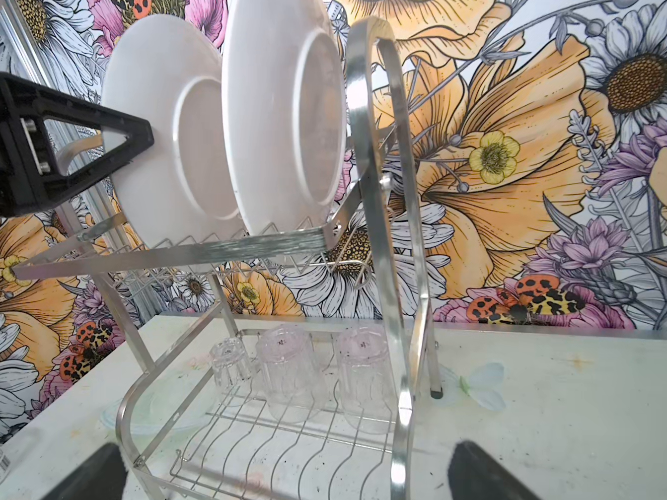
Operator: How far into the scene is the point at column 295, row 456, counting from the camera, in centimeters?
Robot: 42.4 centimeters
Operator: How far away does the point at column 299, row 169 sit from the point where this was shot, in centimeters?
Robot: 21.6 centimeters
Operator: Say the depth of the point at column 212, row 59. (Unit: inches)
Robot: 10.6 inches
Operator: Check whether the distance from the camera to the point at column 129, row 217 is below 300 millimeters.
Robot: yes
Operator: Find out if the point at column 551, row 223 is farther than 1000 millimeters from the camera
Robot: no
